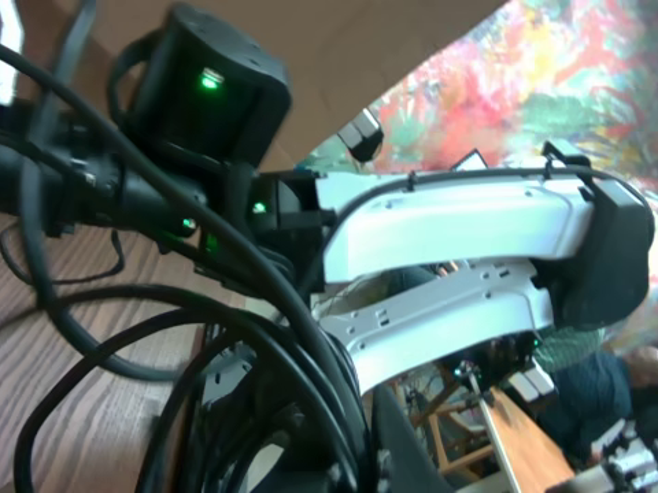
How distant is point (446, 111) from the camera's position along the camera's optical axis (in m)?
2.431

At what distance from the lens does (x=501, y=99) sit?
2.375m

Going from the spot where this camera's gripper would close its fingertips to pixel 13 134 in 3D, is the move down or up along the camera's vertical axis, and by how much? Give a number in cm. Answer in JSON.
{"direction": "up", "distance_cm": 8.0}

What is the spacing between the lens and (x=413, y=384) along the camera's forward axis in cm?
261.0

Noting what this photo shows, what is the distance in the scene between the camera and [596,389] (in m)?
1.632

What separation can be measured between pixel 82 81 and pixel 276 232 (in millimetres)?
524

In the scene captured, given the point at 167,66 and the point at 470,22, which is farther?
the point at 470,22

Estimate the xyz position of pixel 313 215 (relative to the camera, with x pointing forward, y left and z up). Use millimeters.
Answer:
(267, 9, 18)

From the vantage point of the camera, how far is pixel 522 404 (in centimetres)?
168.0

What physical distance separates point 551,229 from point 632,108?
8.808ft

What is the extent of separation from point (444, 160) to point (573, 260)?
7.769 ft

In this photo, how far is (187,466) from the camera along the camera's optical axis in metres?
0.400

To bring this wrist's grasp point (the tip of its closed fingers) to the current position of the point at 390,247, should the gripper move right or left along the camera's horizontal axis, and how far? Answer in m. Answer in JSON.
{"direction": "right", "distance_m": 0.034}

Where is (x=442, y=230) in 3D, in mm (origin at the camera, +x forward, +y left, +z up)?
(284, -74, 10)

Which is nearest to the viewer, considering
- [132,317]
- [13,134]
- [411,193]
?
[13,134]

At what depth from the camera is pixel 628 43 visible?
7.144 feet

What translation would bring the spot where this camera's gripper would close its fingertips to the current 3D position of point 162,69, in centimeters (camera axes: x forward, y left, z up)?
(11.6, 8.3, 11.6)

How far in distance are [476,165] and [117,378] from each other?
8.069 ft

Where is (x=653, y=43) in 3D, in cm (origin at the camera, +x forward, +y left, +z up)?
(216.8, -168.1, 105.7)

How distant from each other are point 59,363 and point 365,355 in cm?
25.2

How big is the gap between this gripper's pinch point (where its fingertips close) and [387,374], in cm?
28.4

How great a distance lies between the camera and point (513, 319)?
13.41 inches

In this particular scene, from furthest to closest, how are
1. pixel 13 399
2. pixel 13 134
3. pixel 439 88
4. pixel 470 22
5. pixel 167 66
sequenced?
pixel 439 88 → pixel 470 22 → pixel 13 399 → pixel 167 66 → pixel 13 134

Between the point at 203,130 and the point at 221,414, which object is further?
the point at 221,414

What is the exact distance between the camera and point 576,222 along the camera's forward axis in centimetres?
28.7

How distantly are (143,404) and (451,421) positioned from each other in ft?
8.070

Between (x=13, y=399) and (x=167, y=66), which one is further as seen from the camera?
(x=13, y=399)
